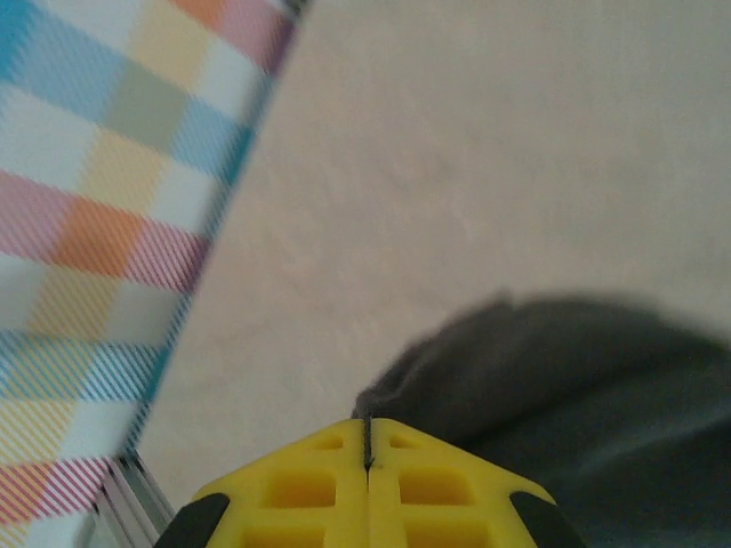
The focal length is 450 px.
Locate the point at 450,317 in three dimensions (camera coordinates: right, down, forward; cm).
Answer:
(7.3, 3.4, 36.0)

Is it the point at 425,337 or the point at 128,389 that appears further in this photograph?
the point at 128,389

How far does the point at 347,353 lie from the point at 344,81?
0.31 meters

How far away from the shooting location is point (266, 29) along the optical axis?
64.8cm

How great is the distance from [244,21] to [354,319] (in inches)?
18.55

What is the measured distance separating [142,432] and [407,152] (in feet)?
1.72

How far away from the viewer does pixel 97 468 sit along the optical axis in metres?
0.64

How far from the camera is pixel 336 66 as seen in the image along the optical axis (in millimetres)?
531

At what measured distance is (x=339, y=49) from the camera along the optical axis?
535mm

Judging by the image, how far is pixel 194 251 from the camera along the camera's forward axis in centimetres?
66.0

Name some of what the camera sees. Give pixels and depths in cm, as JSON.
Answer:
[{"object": "dark cloth", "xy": [571, 388], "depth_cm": 25.8}]

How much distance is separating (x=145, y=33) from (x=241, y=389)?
442 millimetres

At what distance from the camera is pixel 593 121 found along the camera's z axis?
323mm

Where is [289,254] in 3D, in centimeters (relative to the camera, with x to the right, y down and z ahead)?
(-7.9, -2.4, 50.5)

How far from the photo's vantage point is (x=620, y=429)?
239mm

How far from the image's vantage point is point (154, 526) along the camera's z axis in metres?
0.55

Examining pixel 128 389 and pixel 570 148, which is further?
pixel 128 389

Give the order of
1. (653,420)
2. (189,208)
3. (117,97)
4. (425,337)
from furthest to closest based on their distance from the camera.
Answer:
(189,208) → (117,97) → (425,337) → (653,420)
